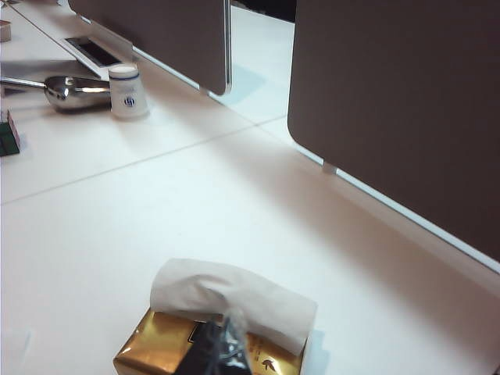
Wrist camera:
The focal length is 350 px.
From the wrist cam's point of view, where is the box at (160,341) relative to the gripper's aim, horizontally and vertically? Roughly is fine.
Left: 3 inches; down: 6 inches
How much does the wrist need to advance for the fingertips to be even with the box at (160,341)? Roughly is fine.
4 inches
